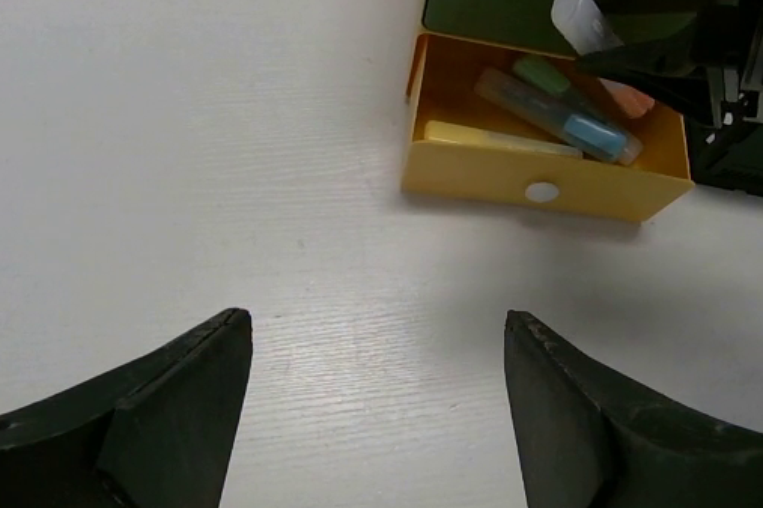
Where does the yellow drawer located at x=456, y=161 sit, left or right, with respect to the gripper?
right
Quick check: fingertips to the yellow drawer, along the approach axis, how far, in inches?
8.2
